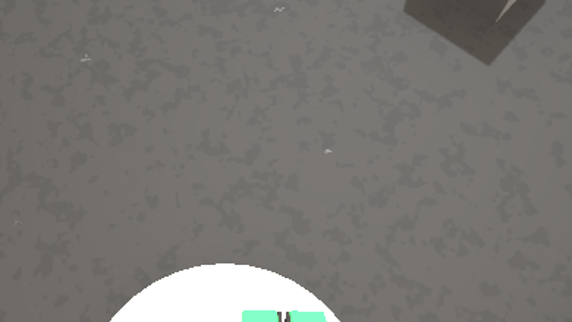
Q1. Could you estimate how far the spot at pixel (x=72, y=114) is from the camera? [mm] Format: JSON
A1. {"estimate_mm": 195}

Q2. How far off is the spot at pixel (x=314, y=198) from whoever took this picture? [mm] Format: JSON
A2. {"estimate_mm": 185}

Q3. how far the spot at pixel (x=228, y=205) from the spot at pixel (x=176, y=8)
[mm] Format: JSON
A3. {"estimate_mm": 86}

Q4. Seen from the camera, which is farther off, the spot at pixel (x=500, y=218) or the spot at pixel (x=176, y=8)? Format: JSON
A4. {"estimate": "spot at pixel (x=176, y=8)"}

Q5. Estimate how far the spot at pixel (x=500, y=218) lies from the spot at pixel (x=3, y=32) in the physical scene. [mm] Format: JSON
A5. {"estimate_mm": 195}

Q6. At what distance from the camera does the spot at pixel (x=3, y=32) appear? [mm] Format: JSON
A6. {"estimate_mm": 208}

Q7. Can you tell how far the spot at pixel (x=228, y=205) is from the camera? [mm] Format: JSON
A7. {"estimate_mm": 183}

